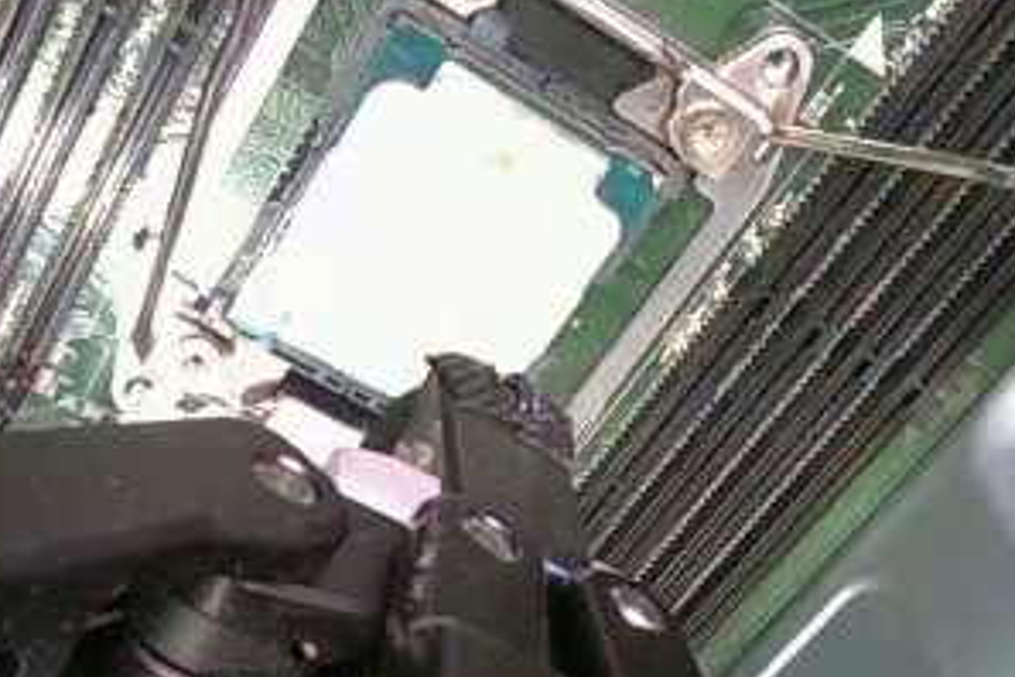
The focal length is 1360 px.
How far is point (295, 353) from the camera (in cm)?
21.1
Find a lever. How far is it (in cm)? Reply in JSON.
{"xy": [965, 165], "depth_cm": 19.6}
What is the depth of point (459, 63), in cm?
18.6
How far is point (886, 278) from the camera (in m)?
0.209
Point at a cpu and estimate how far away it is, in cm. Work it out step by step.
Pixel: (456, 217)
Opposite edges: (359, 380), (531, 104)
Apparent size = √((531 − 359)² + (380 − 104)²) = 325 px
True size ≈ 4.9 cm
Distance from the camera = focal length × true size / apparent size = 1360 × 4.9 / 325 = 20.5 cm
